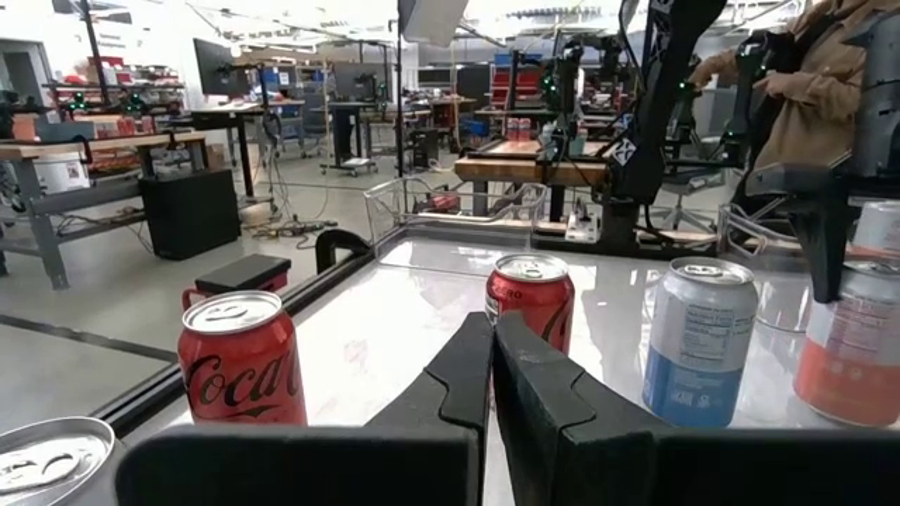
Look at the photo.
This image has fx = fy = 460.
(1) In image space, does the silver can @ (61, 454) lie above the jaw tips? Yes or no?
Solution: No.
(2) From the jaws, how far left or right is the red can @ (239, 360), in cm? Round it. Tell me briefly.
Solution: Around 13 centimeters left.
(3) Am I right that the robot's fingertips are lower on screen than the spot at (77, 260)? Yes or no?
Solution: Yes.
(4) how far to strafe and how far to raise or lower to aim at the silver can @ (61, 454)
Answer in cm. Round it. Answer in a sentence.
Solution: It needs 15 centimeters left and 7 centimeters down.
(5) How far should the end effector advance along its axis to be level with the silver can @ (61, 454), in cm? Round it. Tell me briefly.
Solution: Something like 3 centimeters.
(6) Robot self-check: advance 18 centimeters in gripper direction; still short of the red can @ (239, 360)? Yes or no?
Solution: No.
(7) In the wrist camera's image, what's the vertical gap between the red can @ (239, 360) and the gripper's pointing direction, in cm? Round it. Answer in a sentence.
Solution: You need 8 centimeters down.
